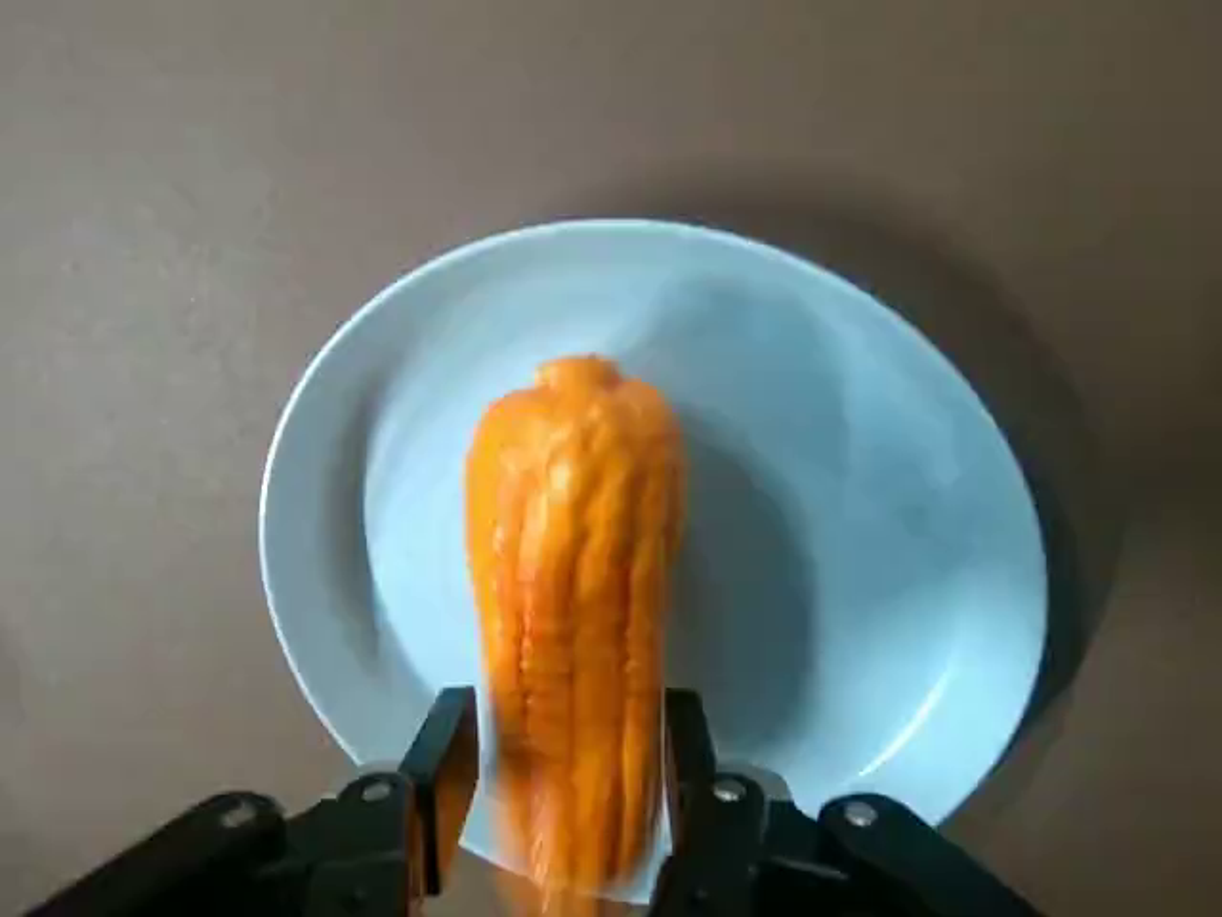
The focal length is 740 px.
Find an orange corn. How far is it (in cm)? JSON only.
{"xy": [575, 463], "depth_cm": 13.1}
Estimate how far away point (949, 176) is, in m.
0.14
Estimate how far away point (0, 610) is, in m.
0.24
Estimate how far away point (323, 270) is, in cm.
17.6
